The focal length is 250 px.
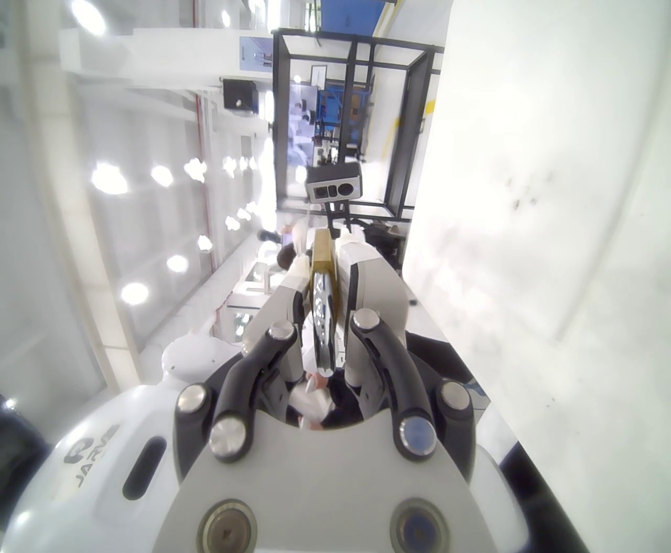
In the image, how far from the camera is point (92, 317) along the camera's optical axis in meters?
4.01

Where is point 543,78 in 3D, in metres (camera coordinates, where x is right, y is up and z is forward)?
(0.224, 0.196, 0.242)

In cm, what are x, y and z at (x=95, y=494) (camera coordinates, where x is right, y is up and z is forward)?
(-23.4, -22.8, 21.8)

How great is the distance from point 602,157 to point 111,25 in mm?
5424

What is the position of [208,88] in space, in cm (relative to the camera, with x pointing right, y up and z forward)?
(-201.2, 289.6, 397.4)

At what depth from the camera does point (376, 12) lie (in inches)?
140.57

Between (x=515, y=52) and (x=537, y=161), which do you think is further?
(x=515, y=52)

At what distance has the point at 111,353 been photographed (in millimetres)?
4218

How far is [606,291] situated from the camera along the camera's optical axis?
0.592ft

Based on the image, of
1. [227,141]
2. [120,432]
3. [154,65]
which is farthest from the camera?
[227,141]

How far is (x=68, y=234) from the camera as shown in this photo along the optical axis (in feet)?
11.74

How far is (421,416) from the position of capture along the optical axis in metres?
0.06

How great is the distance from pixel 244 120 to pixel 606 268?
6.03 meters

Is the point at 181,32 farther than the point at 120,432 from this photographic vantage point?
Yes

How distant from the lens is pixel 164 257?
486.5 centimetres

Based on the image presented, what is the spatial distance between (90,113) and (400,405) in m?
5.30

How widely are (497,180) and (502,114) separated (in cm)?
8.5

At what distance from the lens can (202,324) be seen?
5.20m

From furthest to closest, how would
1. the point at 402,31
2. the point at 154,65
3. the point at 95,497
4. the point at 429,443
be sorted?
the point at 154,65
the point at 402,31
the point at 95,497
the point at 429,443

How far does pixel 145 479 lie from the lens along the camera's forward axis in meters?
0.25

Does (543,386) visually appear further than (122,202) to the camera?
No

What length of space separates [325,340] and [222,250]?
21.380 feet

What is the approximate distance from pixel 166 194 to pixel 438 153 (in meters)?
5.50
